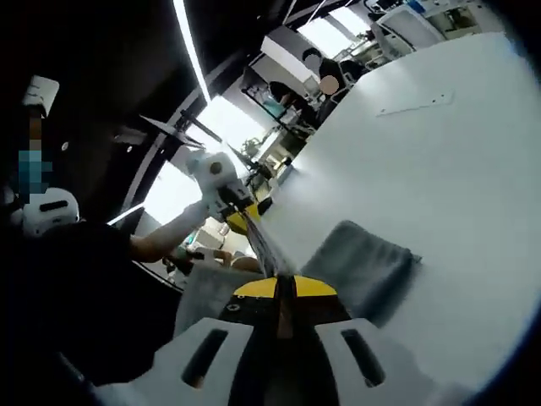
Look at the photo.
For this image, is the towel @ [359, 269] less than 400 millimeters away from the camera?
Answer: yes
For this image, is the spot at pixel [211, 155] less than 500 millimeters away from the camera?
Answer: yes
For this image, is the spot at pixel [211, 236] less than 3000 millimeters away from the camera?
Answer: no
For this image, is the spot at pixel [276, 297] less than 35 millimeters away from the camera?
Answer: no
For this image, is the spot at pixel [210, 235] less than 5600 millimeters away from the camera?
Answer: yes
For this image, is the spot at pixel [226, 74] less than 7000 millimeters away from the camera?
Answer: yes
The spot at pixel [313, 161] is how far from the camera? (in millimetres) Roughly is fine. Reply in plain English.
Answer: The spot at pixel [313, 161] sits about 685 millimeters away.
